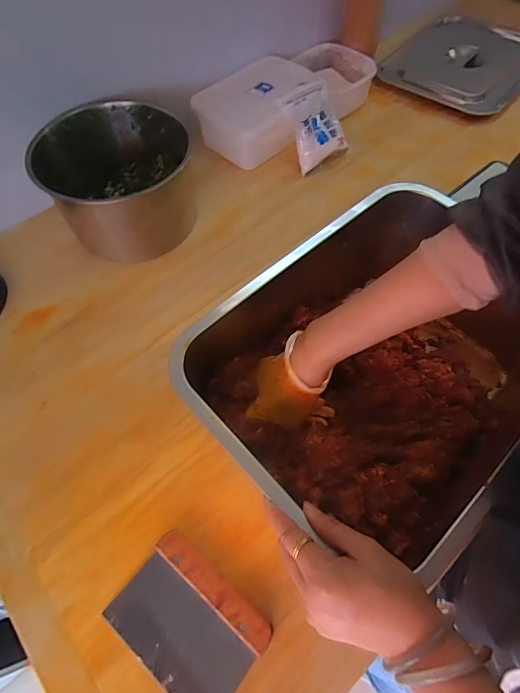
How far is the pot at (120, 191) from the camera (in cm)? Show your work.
Edge pixels: (25, 170), (190, 170)
Actual size ≈ 27.3 cm
Size in pixels = 190 - 25 = 165 px
Focal length ≈ 390 px
Distance from the camera = focal length × actual size / size in pixels = 390 × 27.3 / 165 = 64.5 cm
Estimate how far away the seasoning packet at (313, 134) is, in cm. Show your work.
Edge pixels: (297, 86), (322, 162)
Actual size ≈ 15.5 cm
Size in pixels = √((322 - 297)² + (162 - 86)²) = 80 px
Distance from the camera = focal length × actual size / size in pixels = 390 × 15.5 / 80 = 75.6 cm
